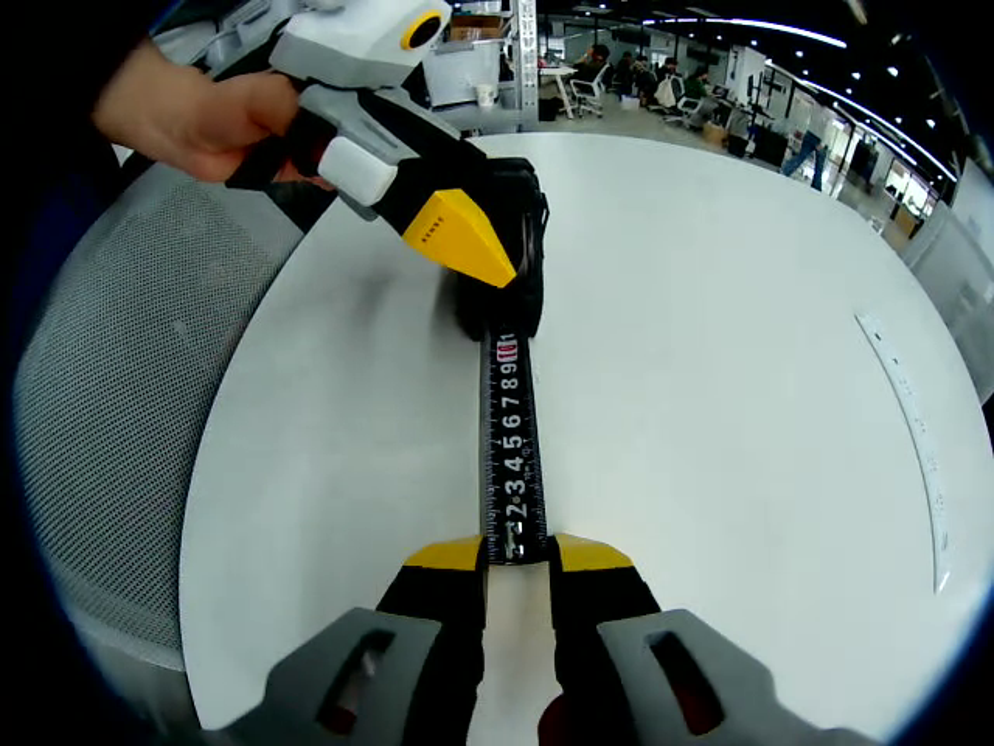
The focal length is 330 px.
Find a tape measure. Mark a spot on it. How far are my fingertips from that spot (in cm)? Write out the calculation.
Where the fingertips would meet: at (519, 531), depth ≈ 12.5 cm
Tape measure: at (516, 529), depth ≈ 11.5 cm
Forward = object depth - fingertip depth = 11.5 - 12.5 = -1.0 cm
Right of the fingertips ≈ -0.2 cm
Down from the fingertips ≈ -0.6 cm
Straight-line distance = sqrt(forward^2 + right^2 + down^2) = sqrt((-1.0)^2 + (-0.2)^2 + (-0.6)^2) = 1.2 cm
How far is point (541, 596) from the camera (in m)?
0.113
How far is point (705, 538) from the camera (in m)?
0.118
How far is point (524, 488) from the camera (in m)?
0.124
